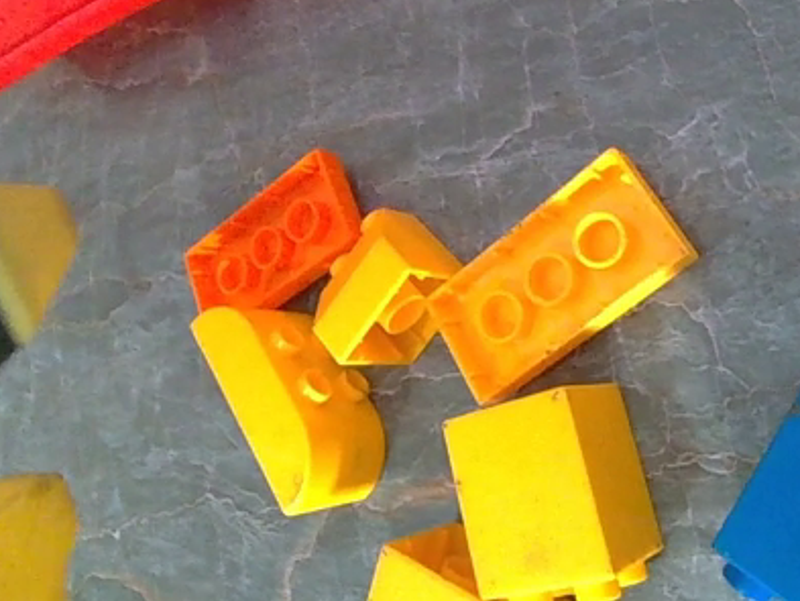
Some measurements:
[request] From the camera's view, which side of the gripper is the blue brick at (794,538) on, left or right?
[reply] right
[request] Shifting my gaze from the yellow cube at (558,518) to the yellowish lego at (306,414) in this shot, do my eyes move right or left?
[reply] left
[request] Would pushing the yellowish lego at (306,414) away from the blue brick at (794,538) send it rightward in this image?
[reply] no
